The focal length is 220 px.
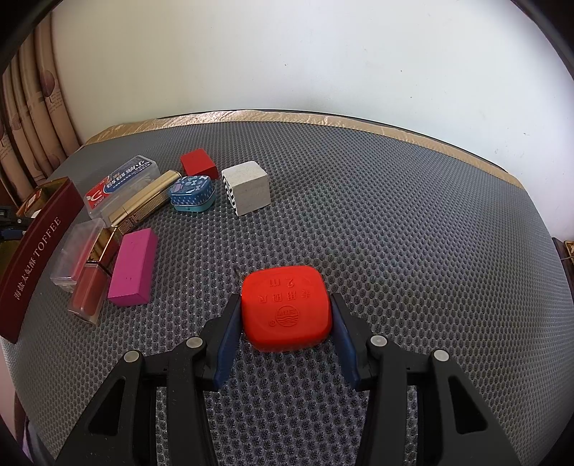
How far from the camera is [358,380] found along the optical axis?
0.064 meters

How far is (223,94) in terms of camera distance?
36.9 cm

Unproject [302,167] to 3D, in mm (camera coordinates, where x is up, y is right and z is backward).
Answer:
(83, 16, -230)

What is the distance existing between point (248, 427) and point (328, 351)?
0.065 meters

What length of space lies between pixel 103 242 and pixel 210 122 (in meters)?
0.304

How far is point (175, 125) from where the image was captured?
0.356 m

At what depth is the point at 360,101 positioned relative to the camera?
1.056 ft

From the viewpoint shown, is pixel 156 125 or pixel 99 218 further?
pixel 156 125

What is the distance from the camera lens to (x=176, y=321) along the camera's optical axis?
0.426 ft

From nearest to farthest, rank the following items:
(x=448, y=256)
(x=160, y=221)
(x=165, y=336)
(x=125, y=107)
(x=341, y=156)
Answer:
(x=165, y=336), (x=448, y=256), (x=160, y=221), (x=341, y=156), (x=125, y=107)

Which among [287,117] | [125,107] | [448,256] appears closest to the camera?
[448,256]

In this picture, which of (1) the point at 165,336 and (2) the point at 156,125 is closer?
(1) the point at 165,336

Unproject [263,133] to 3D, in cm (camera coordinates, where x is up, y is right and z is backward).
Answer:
(16.4, -3.5, -29.9)

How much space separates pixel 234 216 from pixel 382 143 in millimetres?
236

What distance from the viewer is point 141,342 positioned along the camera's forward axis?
0.117m

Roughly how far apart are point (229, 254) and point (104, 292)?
118mm

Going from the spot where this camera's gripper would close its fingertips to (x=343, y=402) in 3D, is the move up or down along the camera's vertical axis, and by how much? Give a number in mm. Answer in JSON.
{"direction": "down", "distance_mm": 50}

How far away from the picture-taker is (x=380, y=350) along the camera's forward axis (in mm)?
70

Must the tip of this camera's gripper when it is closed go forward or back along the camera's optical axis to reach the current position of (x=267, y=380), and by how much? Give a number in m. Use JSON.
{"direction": "back", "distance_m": 0.023}

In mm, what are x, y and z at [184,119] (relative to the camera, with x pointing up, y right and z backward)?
(260, -213, -370)

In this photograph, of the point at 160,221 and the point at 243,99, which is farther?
the point at 243,99

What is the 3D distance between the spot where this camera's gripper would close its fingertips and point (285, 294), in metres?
0.024

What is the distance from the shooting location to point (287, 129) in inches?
12.01

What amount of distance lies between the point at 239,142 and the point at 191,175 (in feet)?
0.355

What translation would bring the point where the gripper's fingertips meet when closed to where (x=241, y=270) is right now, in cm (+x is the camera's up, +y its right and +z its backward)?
(1.9, -3.3, -2.3)

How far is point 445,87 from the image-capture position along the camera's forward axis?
0.237 m

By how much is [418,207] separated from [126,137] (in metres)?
0.541
